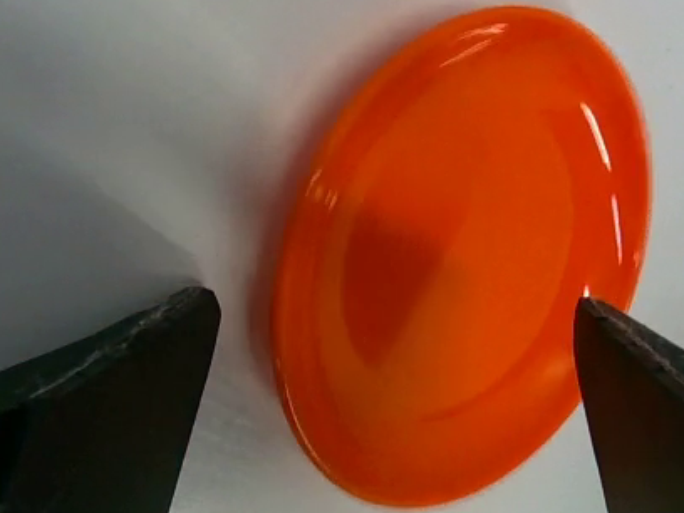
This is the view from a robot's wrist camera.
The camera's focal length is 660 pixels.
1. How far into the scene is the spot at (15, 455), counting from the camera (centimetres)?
8 cm
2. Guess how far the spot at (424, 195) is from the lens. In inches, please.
7 in
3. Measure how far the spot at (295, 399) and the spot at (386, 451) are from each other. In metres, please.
0.04 m
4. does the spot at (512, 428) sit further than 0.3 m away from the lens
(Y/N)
N
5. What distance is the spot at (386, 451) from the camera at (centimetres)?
20 cm
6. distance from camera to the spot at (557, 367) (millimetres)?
235 mm
